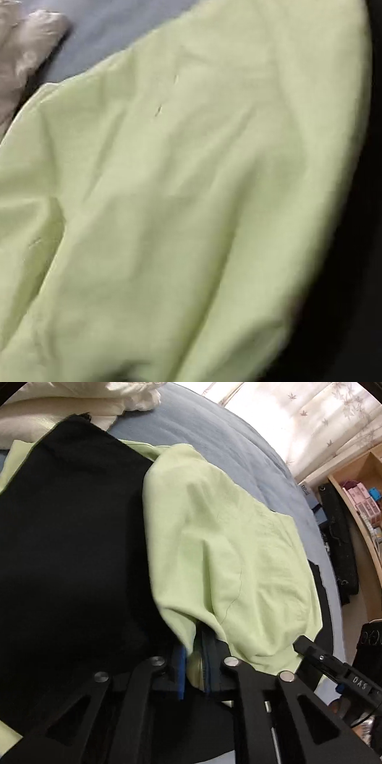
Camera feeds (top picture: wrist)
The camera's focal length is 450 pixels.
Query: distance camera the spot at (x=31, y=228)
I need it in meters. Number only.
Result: 0.210
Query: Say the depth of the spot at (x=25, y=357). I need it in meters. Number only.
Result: 0.133
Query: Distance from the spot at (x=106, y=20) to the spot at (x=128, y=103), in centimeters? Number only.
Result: 22.5
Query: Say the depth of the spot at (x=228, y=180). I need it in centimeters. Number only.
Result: 12.0
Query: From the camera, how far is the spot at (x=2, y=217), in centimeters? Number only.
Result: 22.5
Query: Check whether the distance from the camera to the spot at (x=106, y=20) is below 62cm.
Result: Yes.
